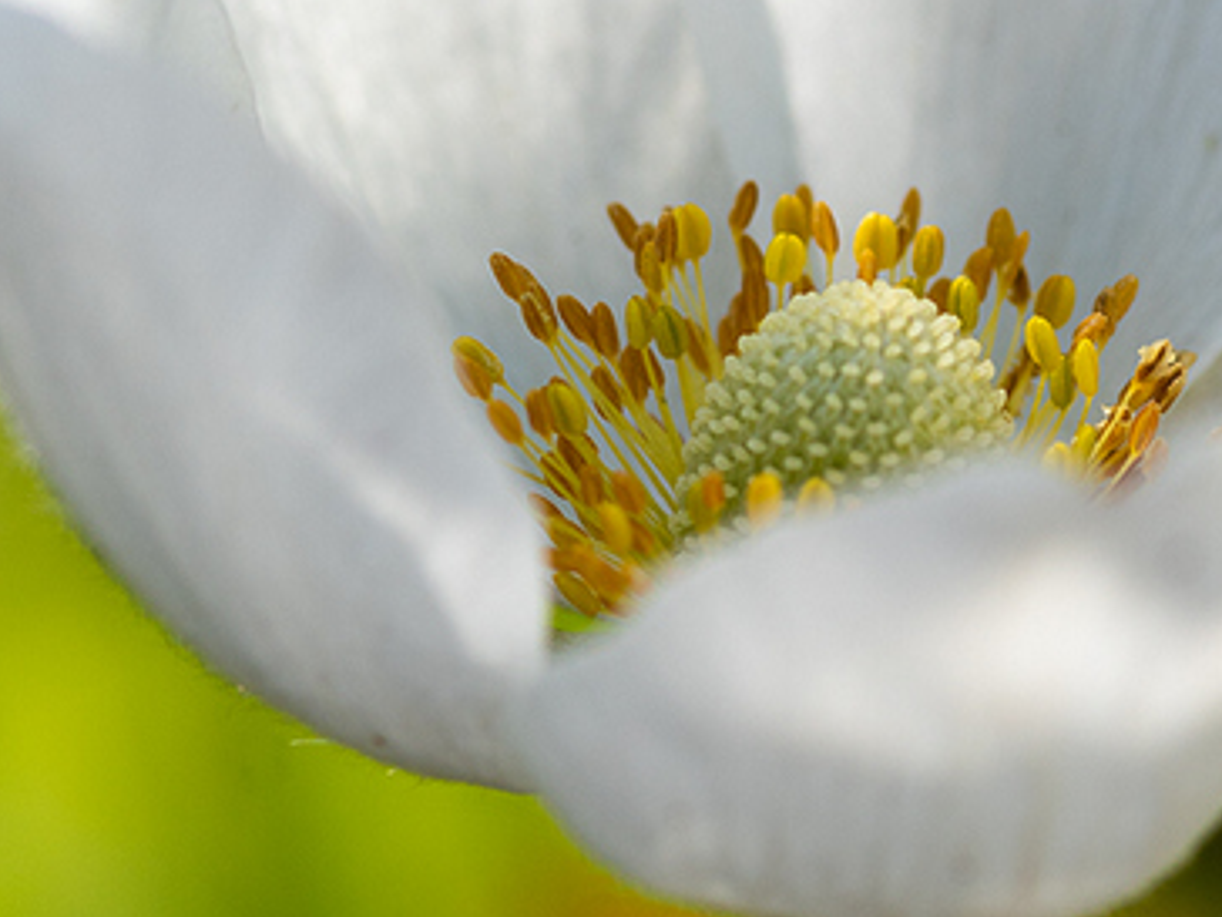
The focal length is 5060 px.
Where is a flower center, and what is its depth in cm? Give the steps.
Pixel: (800, 381)
Opposite edges: (491, 421), (1163, 340)
Apparent size = √((1163 - 491)² + (421 - 340)²) = 677 px
Actual size ≈ 1.8 cm
Depth = focal length × actual size / apparent size = 5060 × 1.8 / 677 = 13.5 cm
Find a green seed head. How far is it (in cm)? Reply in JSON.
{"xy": [847, 394], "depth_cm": 12.6}
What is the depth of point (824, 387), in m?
0.13
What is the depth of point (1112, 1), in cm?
13.6
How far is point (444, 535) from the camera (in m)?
0.10
